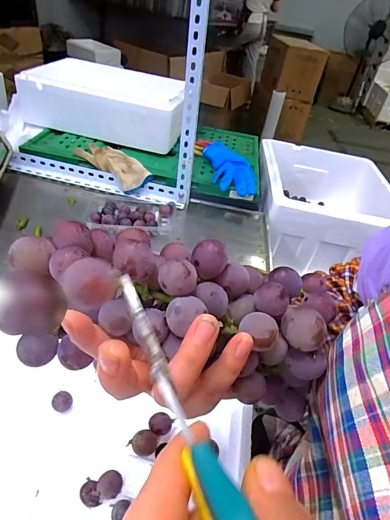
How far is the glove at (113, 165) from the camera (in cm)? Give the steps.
Opposite edges: (89, 144), (143, 186)
Physical size ≈ 16.4 cm
Size in pixels = √((143 − 89)² + (186 − 144)²) = 68 px
Focal length ≈ 340 px
Distance from the camera = focal length × physical size ÷ size in pixels = 340 × 16.4 ÷ 68 = 82.0 cm
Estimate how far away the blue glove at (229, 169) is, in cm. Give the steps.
Opposite edges: (220, 141), (240, 196)
Physical size ≈ 14.3 cm
Size in pixels = √((240 − 220)² + (196 − 141)²) = 59 px
Distance from the camera = focal length × physical size ÷ size in pixels = 340 × 14.3 ÷ 59 = 82.4 cm
